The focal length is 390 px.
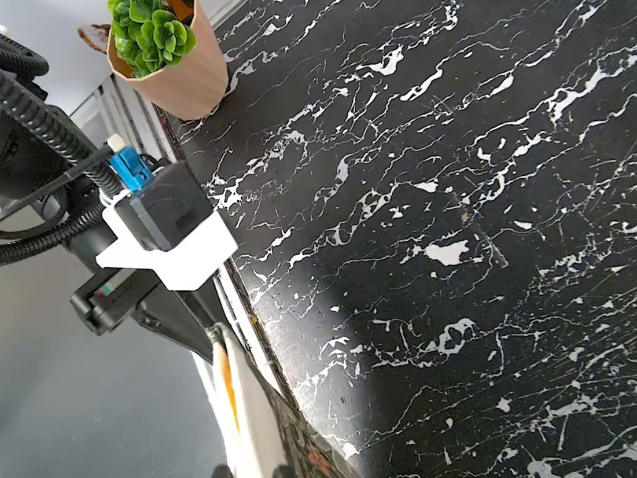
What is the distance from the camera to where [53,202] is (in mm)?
217

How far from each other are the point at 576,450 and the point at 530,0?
1.428ft

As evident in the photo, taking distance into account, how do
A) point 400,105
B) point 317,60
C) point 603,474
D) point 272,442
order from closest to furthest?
point 272,442
point 603,474
point 400,105
point 317,60

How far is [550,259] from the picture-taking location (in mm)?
419

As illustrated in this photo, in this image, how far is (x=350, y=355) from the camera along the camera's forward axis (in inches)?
17.27

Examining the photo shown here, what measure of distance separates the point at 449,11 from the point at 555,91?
15.2 cm

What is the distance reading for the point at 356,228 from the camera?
474 millimetres

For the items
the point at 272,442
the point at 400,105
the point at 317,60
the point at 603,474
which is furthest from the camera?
the point at 317,60

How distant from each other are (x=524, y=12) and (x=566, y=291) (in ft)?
0.96

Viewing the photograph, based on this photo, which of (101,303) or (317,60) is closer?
(101,303)

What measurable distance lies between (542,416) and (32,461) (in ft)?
2.17

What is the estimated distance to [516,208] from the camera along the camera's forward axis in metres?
0.44

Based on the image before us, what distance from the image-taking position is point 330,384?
0.44m

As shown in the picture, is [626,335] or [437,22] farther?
[437,22]

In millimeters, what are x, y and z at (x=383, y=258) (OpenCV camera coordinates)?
(69, 22, 457)

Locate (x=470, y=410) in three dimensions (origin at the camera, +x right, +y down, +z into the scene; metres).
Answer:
(0.144, 0.158, 0.399)

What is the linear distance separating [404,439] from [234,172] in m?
0.37

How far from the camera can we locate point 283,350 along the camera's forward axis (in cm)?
45.9

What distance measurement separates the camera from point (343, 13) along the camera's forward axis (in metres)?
0.55

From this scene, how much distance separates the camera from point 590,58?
459 mm

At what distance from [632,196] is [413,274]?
0.668ft

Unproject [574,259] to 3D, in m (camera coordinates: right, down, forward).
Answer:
(0.239, 0.021, 0.414)

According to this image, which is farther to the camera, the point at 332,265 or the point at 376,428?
the point at 332,265
